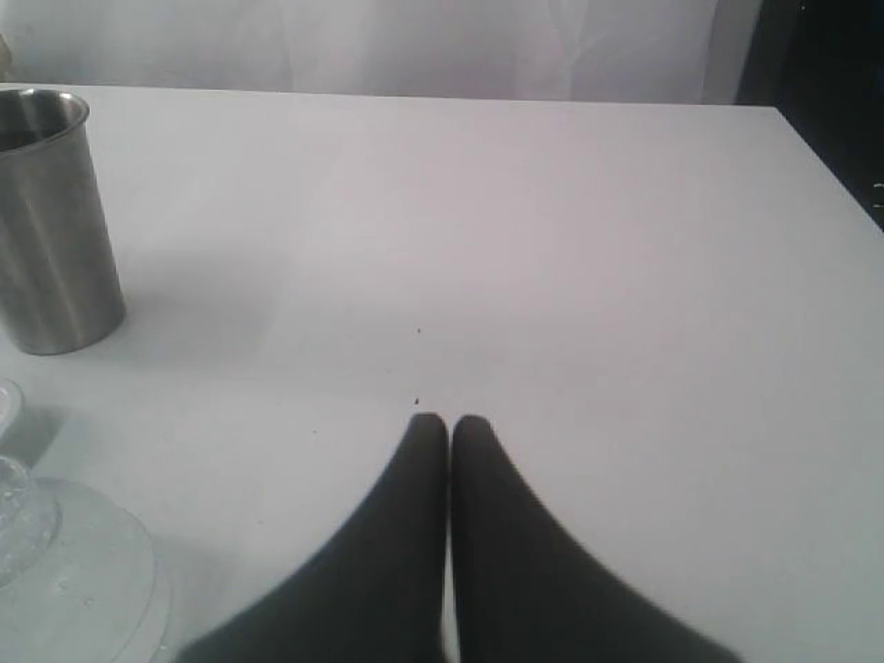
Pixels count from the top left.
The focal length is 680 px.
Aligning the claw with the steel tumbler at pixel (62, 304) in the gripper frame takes 196 mm to the left and 53 mm down.
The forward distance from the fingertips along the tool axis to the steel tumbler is 238 mm.
